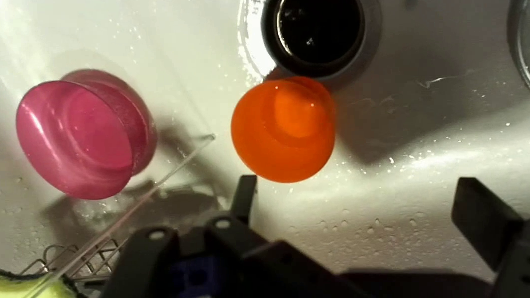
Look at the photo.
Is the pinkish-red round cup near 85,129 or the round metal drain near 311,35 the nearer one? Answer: The round metal drain, it seems.
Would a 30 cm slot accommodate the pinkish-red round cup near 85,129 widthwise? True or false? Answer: True.
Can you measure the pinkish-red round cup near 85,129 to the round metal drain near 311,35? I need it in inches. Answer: Around 10.2 in, point to point.
